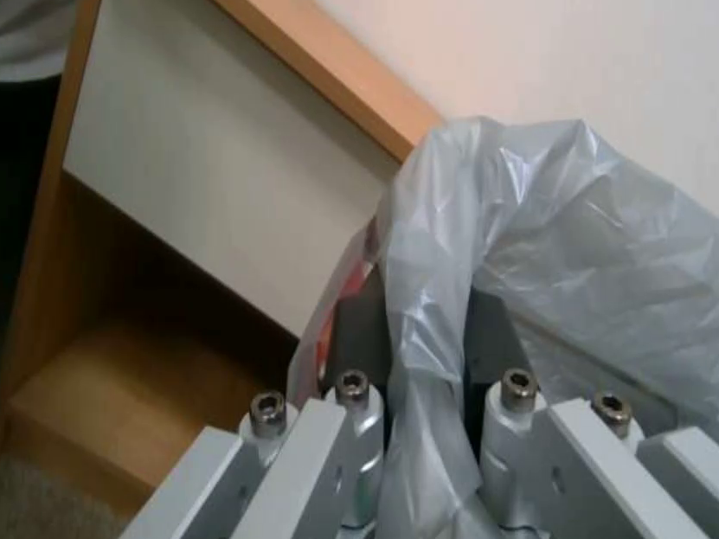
shallower of the spot at pixel (186, 244) and the spot at pixel (171, 354): spot at pixel (186, 244)
the spot at pixel (138, 94) range from camera (meters): 0.312
closest between the spot at pixel (456, 57) and the spot at pixel (45, 208): spot at pixel (45, 208)
range to the spot at pixel (267, 114) (meters): 0.309
depth at the spot at pixel (402, 124) (meters): 0.322
